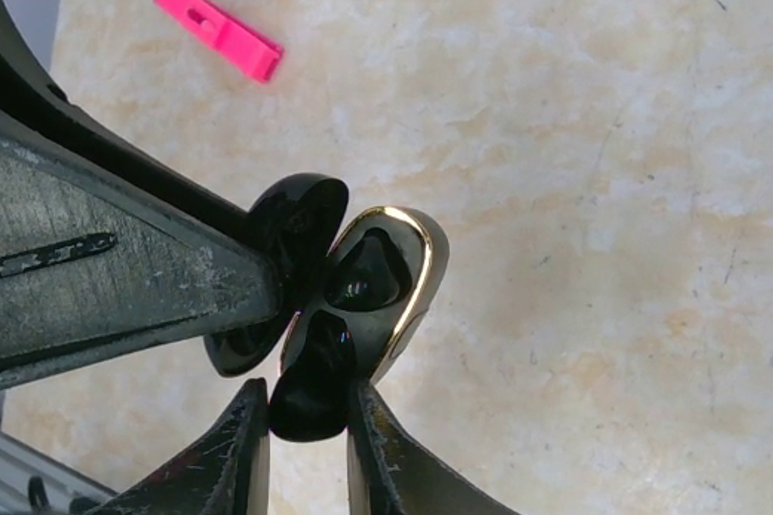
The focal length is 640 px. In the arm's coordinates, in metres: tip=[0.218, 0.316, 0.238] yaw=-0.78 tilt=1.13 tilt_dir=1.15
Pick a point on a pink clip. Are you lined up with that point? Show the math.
Pink clip: pixel (226, 34)
Spot straight below the gripper: (312, 394)
Error right in the image ≈ -0.233 m
Error up in the image ≈ 0.266 m
Image right, in the arm's axes = (cos(yaw), sin(yaw)) = (cos(-0.78), sin(-0.78)) = (0.711, -0.703)
Image up, in the arm's axes = (-sin(yaw), cos(yaw)) = (0.703, 0.711)
Move = error right × image right + error up × image up = -0.233 × (0.711, -0.703) + 0.266 × (0.703, 0.711) = (0.021, 0.353) m
New position = tip + move = (0.218, 0.316) + (0.021, 0.353) = (0.239, 0.669) m
Length of the move = √(0.021² + 0.353²) = 0.354 m
Lined up (within 0.02 m)? 0.354 ≥ 0.02, so no
